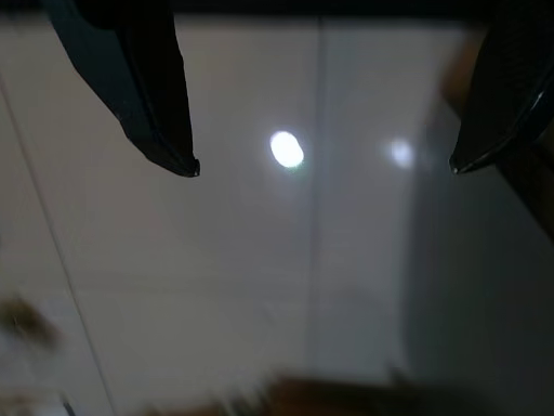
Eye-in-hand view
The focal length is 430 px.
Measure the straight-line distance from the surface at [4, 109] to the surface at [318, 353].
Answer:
78.0 centimeters
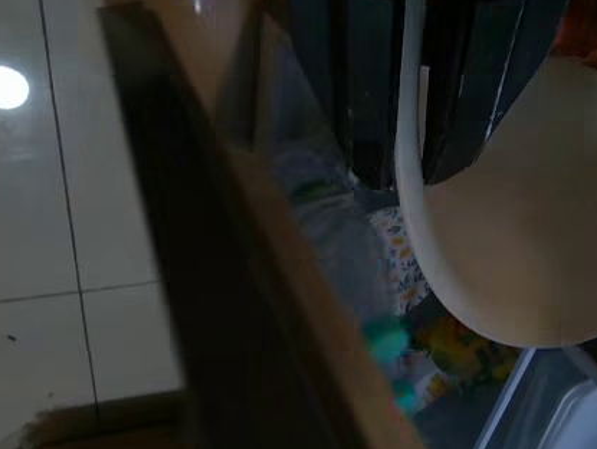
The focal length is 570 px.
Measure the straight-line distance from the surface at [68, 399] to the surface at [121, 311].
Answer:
18.7 centimeters
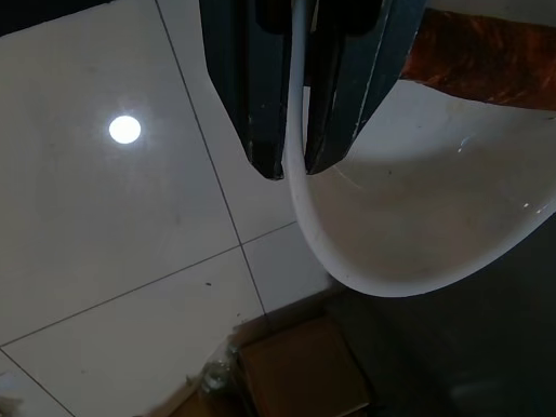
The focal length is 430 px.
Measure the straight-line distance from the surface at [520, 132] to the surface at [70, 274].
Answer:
80.6 centimeters
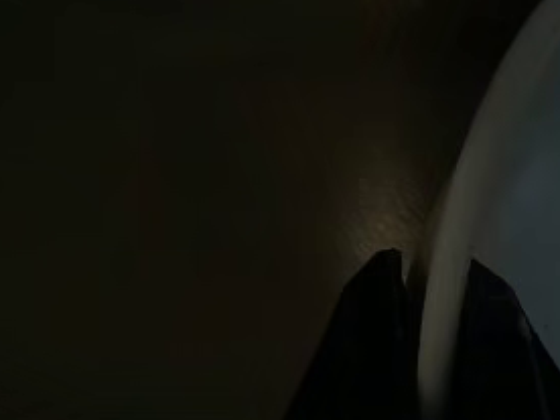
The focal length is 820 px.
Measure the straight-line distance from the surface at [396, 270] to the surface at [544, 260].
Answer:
4.3 centimeters
